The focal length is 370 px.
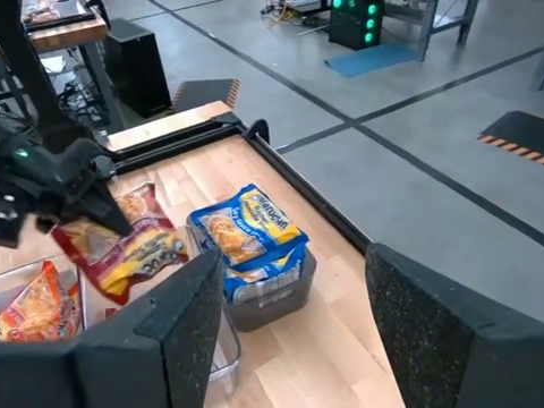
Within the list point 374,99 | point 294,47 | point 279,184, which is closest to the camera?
point 279,184

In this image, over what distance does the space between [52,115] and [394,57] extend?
3186mm

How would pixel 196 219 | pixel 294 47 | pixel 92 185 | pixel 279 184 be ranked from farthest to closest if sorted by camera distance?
pixel 294 47, pixel 279 184, pixel 196 219, pixel 92 185

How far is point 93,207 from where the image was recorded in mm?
398

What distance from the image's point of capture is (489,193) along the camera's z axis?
1.930m

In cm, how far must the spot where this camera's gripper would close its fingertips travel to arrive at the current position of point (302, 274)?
36.8

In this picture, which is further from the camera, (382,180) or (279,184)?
(382,180)

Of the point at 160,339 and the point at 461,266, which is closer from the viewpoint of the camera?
the point at 160,339

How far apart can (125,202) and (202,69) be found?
318.4 cm

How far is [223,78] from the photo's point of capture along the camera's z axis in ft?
10.377

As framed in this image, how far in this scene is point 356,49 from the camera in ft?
11.274

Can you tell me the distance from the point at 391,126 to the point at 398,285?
8.331 feet

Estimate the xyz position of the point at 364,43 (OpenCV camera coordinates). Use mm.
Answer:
(842, -1467, 3394)

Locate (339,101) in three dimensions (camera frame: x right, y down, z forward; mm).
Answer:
(496, -758, 2747)

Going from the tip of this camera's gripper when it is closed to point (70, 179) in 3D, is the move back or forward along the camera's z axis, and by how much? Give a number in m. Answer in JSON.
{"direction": "forward", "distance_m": 0.231}

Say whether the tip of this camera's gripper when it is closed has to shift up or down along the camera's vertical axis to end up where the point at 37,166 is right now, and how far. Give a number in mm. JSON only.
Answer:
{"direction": "up", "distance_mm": 57}

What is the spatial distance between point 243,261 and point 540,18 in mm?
4584

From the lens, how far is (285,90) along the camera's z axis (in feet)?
9.661

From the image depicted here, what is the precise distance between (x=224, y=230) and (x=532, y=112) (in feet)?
8.875

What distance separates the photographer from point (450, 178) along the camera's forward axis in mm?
2038

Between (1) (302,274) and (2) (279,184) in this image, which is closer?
(1) (302,274)

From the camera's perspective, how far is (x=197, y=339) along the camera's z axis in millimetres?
76

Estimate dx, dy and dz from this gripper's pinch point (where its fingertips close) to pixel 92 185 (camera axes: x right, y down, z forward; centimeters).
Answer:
(-20.4, -3.8, 28.8)

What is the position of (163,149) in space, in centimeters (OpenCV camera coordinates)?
(-25.5, -12.9, 85.8)

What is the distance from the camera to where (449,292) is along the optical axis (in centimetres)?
7.6

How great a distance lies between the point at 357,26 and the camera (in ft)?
10.892

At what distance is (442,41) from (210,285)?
403.9 cm
